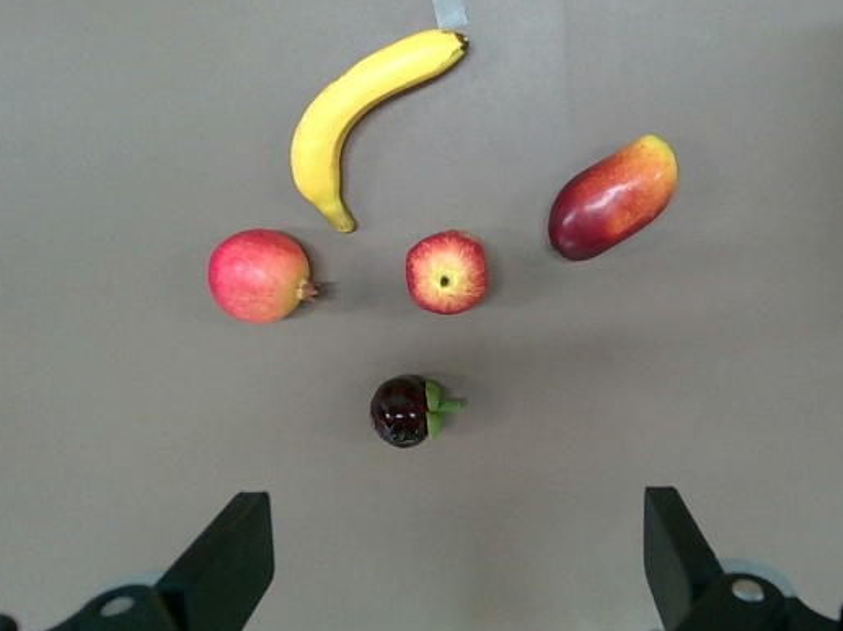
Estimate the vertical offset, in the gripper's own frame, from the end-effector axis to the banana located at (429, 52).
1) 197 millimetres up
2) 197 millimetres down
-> 1
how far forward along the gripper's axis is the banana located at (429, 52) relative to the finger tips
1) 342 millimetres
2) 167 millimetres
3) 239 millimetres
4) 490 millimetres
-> 1
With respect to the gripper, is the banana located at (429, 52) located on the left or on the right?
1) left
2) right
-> 1
